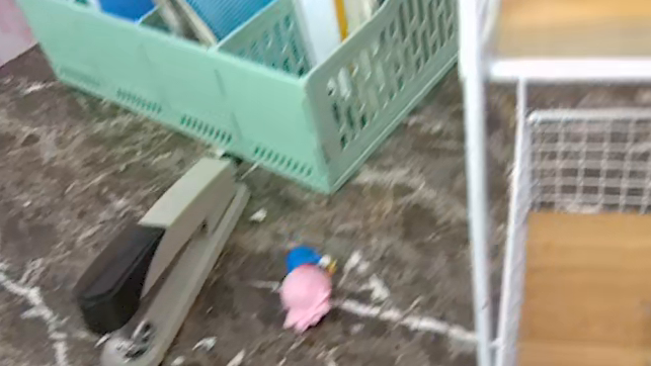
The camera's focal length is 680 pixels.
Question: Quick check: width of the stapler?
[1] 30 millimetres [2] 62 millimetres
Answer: 2

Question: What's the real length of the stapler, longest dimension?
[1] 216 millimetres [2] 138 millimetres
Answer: 2

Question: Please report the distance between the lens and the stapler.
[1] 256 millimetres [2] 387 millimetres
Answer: 2

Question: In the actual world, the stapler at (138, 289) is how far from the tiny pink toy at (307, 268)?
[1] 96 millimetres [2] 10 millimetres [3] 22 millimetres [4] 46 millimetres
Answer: 1

